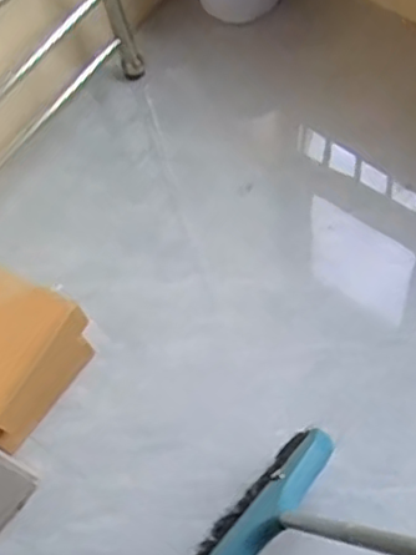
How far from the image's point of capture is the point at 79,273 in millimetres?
1556

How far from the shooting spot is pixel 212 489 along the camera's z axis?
1.332 m

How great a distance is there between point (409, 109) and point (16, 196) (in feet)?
3.146

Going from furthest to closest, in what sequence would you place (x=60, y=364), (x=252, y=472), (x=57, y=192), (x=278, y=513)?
1. (x=57, y=192)
2. (x=60, y=364)
3. (x=252, y=472)
4. (x=278, y=513)

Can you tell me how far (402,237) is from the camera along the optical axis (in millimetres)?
2197

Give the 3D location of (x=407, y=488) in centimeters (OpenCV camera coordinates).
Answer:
(35.1, 37.0, 124.9)

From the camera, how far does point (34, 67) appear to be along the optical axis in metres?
1.728

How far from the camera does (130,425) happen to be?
1435 millimetres

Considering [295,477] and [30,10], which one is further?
[30,10]

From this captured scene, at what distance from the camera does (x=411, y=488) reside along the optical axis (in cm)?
124.7

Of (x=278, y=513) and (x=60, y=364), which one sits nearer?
(x=278, y=513)

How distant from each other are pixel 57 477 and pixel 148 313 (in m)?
0.379

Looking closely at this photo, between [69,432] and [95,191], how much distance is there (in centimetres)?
57.7

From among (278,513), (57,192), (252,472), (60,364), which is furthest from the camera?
(57,192)

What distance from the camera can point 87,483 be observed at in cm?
137.9

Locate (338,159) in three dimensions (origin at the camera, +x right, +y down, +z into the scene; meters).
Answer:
(0.412, -0.365, 2.373)

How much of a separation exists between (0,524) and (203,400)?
1.393 feet

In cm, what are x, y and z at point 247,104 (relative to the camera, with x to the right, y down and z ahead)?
(11.1, -45.5, 207.5)

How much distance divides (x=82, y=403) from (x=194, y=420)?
21.5 cm

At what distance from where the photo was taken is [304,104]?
6.644ft

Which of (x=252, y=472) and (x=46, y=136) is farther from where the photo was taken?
(x=46, y=136)

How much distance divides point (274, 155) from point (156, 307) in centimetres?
79.3

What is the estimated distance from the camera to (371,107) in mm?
1936
